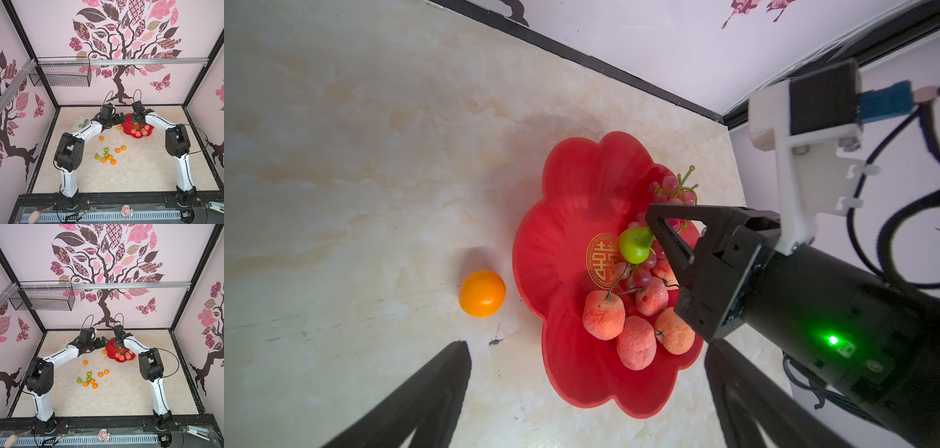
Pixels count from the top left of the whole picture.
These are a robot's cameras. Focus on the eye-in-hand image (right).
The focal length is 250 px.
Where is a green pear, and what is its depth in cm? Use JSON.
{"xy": [635, 245], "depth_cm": 23.0}
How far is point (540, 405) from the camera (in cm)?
21.5
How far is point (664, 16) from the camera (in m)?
0.354
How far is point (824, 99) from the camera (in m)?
0.126
